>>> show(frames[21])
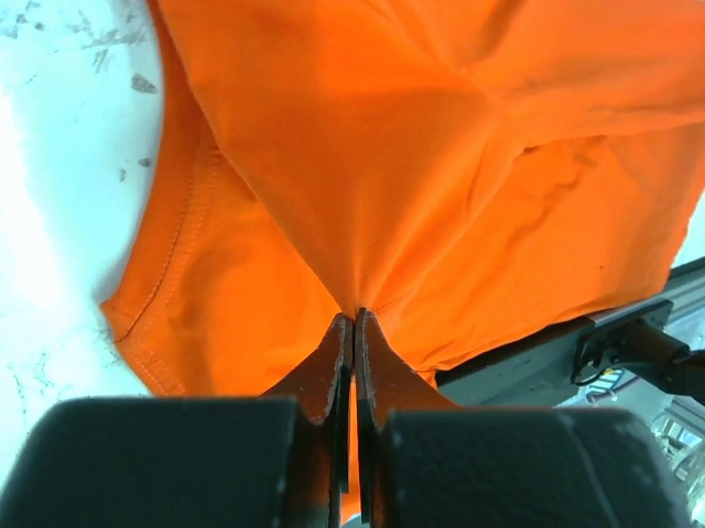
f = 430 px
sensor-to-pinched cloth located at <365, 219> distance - 17.5 cm.
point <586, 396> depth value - 57.5 cm.
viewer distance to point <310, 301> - 27.1 cm.
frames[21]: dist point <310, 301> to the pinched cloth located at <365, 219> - 11.0 cm.
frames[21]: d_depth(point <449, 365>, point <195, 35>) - 21.2 cm.
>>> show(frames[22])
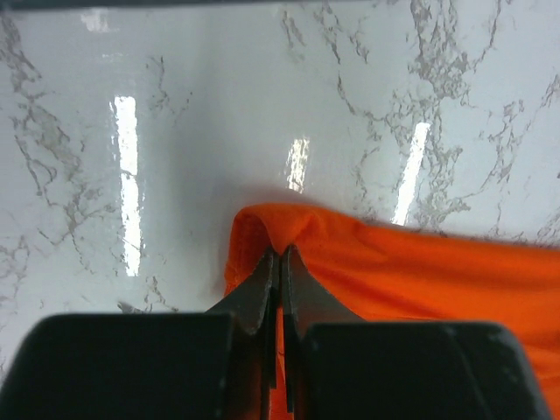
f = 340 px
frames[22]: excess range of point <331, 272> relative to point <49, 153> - 4.6 cm.
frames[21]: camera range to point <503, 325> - 40.6 cm.
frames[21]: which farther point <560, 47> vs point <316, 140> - Point <560, 47>.
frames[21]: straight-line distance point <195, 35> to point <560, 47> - 24.3 cm.
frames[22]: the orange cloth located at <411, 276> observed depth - 18.3 cm.
